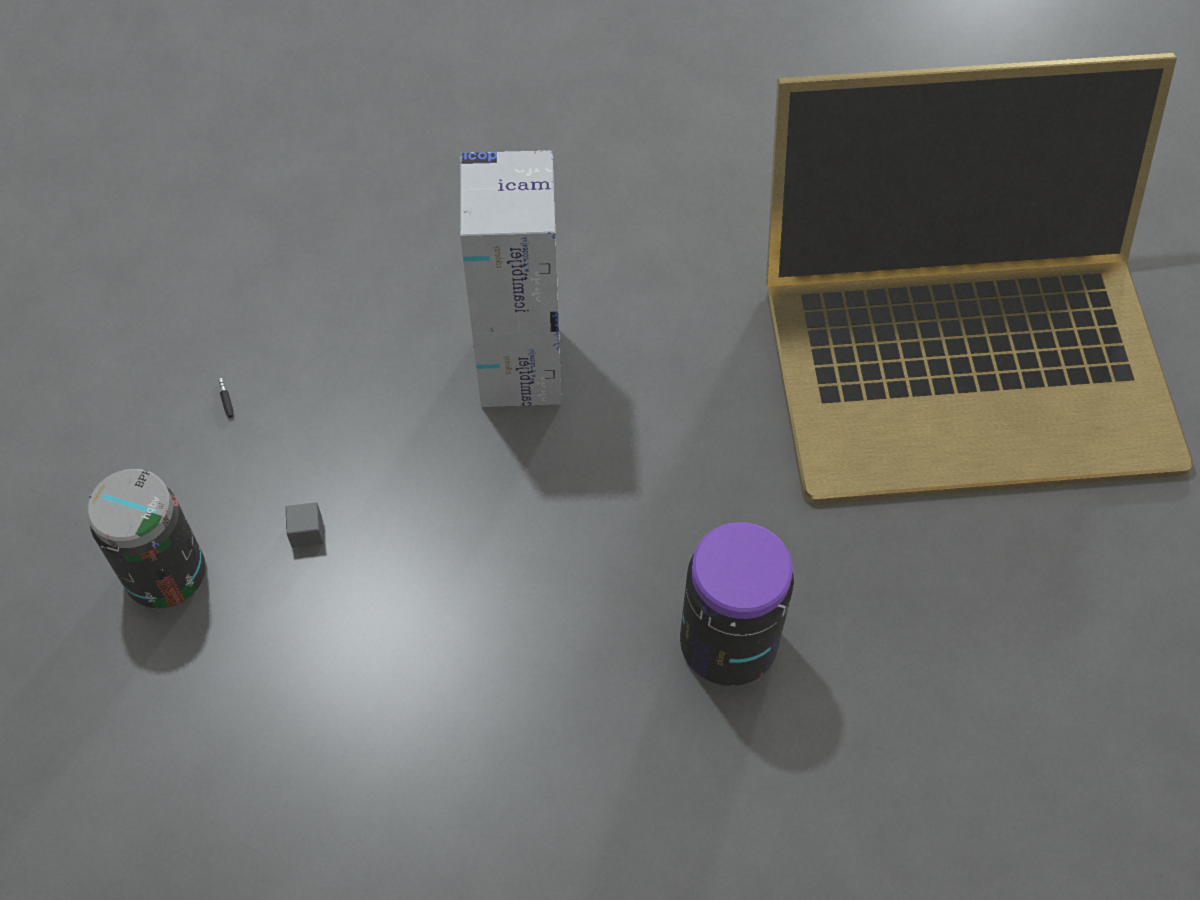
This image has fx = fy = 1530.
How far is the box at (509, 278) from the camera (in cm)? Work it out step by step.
True size ≈ 6.7 cm
Edge pixels: (466, 280), (556, 277)
Apparent size = √((556 − 466)² + (280 − 277)²) = 90 px
Depth = focal length × true size / apparent size = 1530 × 6.7 / 90 = 113.9 cm
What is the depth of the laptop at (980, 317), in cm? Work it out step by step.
True size ≈ 33.5 cm
Edge pixels: (964, 66), (991, 489)
Apparent size = √((991 − 964)² + (489 − 66)²) = 424 px
Depth = focal length × true size / apparent size = 1530 × 33.5 / 424 = 120.9 cm
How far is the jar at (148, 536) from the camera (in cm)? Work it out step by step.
True size ≈ 6.2 cm
Edge pixels: (108, 561), (184, 515)
Apparent size = √((184 − 108)² + (561 − 515)²) = 89 px
Depth = focal length × true size / apparent size = 1530 × 6.2 / 89 = 106.6 cm
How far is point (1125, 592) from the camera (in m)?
1.187
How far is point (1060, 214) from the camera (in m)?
1.298
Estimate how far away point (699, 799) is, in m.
1.103
